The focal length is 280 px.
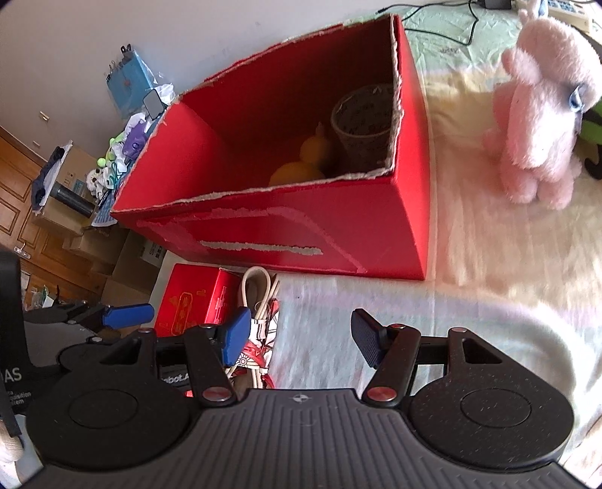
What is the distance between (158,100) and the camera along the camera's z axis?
66.6cm

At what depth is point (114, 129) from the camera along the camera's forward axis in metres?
1.02

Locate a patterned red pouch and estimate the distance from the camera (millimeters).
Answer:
(254, 355), 213 millimeters

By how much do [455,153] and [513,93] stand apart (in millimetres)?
90

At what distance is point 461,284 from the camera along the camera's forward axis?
18.9 cm

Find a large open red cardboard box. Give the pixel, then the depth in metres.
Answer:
(301, 233), 0.174 metres

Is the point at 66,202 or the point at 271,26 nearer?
the point at 271,26

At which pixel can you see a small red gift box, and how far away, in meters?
[196,296], 0.257 meters

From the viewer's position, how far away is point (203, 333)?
0.09 meters

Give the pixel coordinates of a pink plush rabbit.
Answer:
[542,112]

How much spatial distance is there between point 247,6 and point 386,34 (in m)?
0.55

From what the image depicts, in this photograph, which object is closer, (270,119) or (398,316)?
(398,316)

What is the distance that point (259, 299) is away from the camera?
238mm

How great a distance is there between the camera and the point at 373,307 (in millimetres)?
215

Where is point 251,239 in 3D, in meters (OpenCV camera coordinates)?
(-0.037, -0.003, 0.205)

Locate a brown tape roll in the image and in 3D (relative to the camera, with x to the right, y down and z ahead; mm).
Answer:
(363, 124), at (68, -131, 285)

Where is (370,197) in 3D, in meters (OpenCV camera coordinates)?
(0.030, -0.020, 0.121)

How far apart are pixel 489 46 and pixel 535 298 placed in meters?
0.37

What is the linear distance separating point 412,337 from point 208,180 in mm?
360

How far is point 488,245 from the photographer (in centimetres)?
18.8

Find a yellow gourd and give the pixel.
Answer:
(301, 165)

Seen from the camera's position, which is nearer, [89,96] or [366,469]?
[366,469]

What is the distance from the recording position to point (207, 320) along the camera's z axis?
239 millimetres
